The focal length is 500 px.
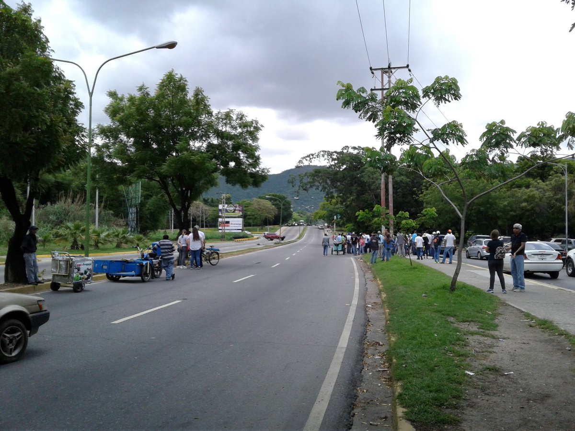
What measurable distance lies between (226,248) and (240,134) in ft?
75.4

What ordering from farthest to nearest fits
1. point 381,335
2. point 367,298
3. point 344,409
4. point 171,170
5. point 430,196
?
point 430,196 → point 171,170 → point 367,298 → point 381,335 → point 344,409

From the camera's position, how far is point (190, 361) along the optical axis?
643cm

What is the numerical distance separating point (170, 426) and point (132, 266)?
11.6 metres

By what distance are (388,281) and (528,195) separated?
2998 centimetres

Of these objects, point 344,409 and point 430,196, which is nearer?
point 344,409

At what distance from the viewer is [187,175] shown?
2302 centimetres

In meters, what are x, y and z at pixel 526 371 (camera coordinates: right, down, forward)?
(2.82, 1.84, 5.88)

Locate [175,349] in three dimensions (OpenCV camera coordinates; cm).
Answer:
(-159, 190, 706)

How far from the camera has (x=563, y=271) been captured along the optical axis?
23656 mm

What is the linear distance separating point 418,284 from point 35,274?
1028 centimetres

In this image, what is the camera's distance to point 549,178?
1681 inches

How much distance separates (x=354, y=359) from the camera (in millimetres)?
6926

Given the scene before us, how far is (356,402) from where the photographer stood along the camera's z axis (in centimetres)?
527

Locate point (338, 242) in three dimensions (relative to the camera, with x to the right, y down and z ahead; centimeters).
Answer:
(412, 217, 4053)

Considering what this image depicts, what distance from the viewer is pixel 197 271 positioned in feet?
66.0

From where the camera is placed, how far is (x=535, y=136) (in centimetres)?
941

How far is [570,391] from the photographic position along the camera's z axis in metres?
5.14

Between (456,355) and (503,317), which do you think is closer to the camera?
(456,355)

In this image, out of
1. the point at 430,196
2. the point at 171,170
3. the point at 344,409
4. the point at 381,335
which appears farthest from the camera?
the point at 430,196

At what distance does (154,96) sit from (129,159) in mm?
3249

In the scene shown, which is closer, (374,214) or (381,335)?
(381,335)

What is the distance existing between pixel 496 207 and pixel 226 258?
26179mm
